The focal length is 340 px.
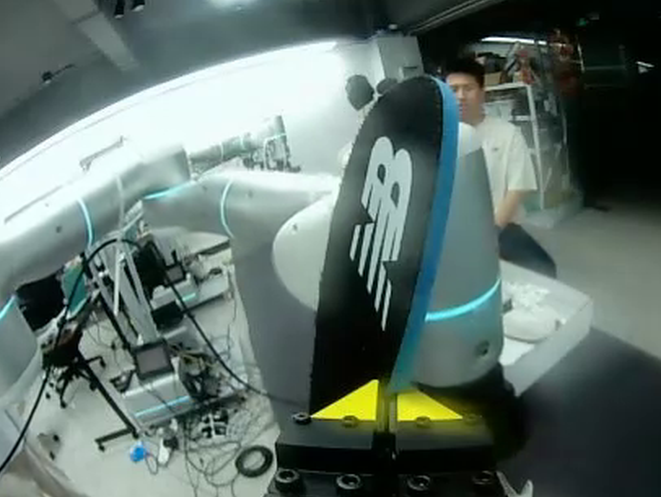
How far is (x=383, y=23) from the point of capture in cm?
439.7

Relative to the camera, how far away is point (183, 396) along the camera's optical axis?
1.719m

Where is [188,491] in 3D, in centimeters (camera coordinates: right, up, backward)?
(-76.5, -115.6, -127.8)

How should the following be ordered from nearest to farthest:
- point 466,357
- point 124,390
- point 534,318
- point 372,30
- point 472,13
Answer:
point 466,357
point 534,318
point 124,390
point 472,13
point 372,30

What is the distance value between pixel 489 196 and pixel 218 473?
1.744 meters

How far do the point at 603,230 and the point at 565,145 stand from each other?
39.05 inches

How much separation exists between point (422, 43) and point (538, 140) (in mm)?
2765

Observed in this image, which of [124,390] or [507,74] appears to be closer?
[124,390]

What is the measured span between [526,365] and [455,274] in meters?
0.441

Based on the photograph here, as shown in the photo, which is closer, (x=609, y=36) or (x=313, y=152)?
(x=609, y=36)

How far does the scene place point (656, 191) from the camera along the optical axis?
9.045 feet

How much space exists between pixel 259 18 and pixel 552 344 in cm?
502.1

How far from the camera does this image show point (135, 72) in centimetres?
367.0

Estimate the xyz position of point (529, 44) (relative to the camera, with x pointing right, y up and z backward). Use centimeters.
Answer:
(185.3, 205.7, -253.5)

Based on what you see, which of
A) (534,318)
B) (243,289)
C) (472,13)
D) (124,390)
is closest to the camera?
(534,318)

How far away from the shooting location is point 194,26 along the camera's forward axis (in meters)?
3.719

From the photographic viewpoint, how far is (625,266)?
6.137ft

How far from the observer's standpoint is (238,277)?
5.030 feet

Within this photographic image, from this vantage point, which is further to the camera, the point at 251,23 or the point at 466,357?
the point at 251,23

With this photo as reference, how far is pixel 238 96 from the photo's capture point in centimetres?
425.3

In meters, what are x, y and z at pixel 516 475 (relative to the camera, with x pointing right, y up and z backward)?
(0.267, -0.349, -0.383)

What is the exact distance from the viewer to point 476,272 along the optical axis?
207mm

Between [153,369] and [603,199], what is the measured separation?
14.855 ft
